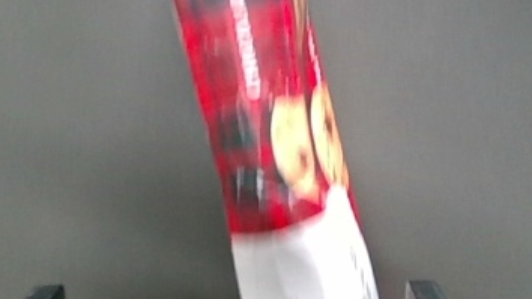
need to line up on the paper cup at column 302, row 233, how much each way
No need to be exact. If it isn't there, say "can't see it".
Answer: can't see it
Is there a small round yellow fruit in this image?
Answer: nope
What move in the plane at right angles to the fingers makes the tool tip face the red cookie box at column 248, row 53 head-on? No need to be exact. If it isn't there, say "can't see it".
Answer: Move 4 mm right and 62 mm up to align with the red cookie box at column 248, row 53.
